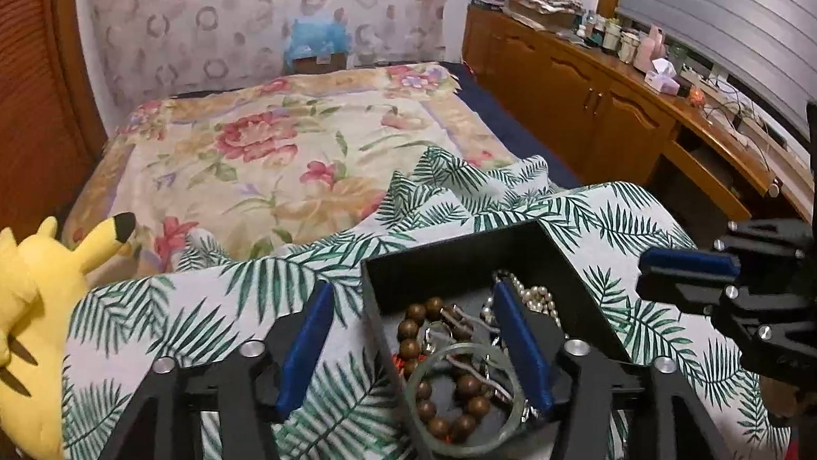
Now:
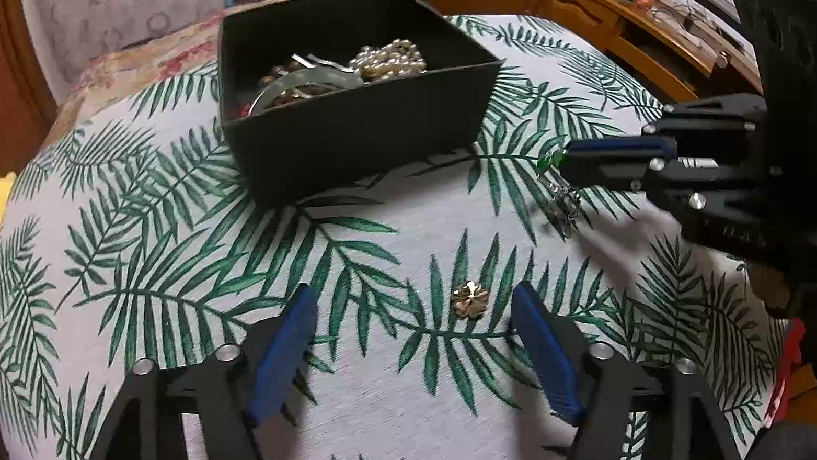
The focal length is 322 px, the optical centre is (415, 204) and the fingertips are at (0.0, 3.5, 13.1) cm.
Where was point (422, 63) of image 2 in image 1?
[558, 319]
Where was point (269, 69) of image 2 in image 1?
[408, 307]
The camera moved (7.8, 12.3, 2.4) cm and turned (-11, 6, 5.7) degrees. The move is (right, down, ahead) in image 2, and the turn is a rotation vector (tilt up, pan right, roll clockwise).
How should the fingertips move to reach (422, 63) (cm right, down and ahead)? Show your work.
Same point in image 1: (558, 319)
Lens distortion: too large to triangulate
Estimated depth ≈ 19.1 cm
Right of the camera ≈ 0.4 cm
Down from the camera ≈ -8.9 cm
Offset = (right, down, depth) - fingertips = (0.4, -8.9, 19.1) - (0.0, 3.5, 13.1) = (0.4, -12.4, 6.0) cm
Between the fingers? no
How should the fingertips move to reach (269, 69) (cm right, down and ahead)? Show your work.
Same point in image 1: (408, 307)
Lens distortion: too large to triangulate
Estimated depth ≈ 19.7 cm
Right of the camera ≈ -10.3 cm
Down from the camera ≈ -9.5 cm
Offset = (right, down, depth) - fingertips = (-10.3, -9.5, 19.7) - (0.0, 3.5, 13.1) = (-10.3, -13.0, 6.6) cm
Between the fingers? no
